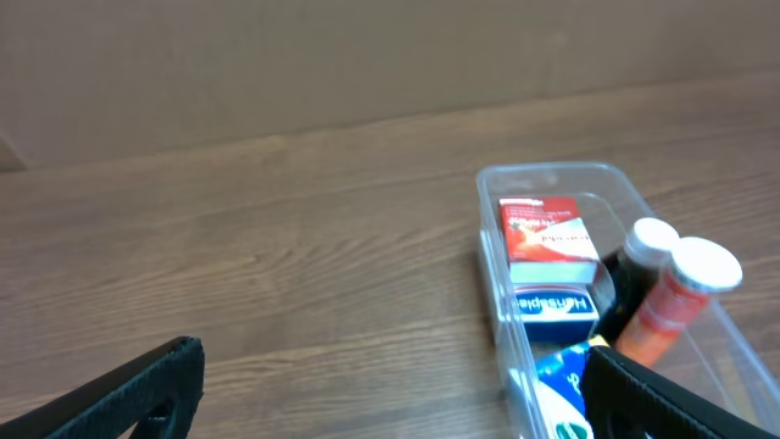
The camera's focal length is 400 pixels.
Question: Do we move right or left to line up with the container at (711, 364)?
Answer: Right

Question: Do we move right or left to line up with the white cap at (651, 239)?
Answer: Right

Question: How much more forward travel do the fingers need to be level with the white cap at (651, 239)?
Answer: 0.170 metres

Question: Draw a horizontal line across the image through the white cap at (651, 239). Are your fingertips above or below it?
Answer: Below

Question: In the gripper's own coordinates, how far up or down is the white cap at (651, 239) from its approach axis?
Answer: Down: 0.060 metres

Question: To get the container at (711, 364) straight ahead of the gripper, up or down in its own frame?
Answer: Down

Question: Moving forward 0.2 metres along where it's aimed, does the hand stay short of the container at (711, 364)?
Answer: No

